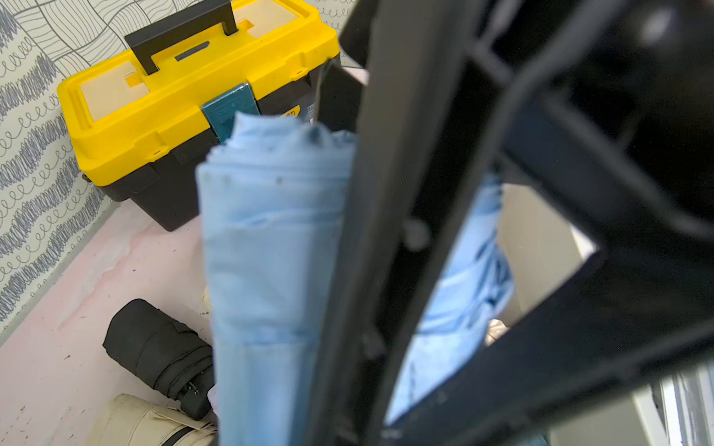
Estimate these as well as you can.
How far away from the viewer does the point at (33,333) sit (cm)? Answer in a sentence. From the lens, the point at (33,333) is about 39.8 cm away.
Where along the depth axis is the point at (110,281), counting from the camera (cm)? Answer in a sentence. In this image, the depth of the point at (110,281) is roughly 43.0 cm.
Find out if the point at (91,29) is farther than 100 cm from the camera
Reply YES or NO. NO.
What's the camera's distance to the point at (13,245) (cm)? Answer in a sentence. In this image, the depth of the point at (13,245) is roughly 40.9 cm.
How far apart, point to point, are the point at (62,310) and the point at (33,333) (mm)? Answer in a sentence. The real-world distance between the point at (62,310) and the point at (33,333) is approximately 41 mm.
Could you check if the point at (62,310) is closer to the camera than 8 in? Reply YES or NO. NO.
